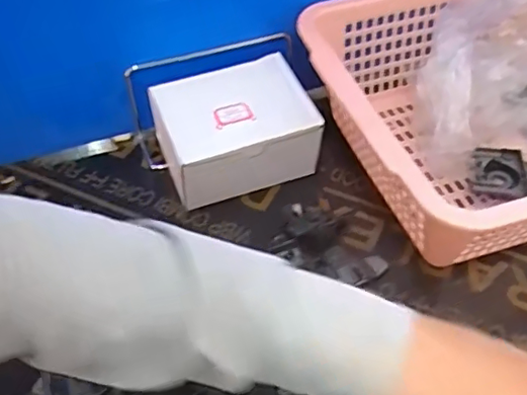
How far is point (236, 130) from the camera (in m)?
0.459
